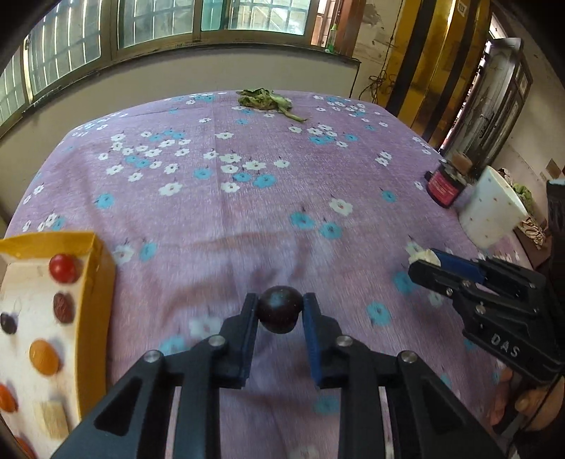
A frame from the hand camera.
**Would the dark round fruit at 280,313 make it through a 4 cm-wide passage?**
Yes

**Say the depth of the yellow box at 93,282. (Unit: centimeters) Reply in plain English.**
The distance from the camera to the yellow box at 93,282 is 11.1 cm.

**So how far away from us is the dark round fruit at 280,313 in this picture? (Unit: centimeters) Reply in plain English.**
The estimated depth of the dark round fruit at 280,313 from the camera is 10.9 cm.

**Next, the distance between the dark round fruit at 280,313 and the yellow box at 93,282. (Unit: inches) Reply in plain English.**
The dark round fruit at 280,313 and the yellow box at 93,282 are 5.3 in apart.

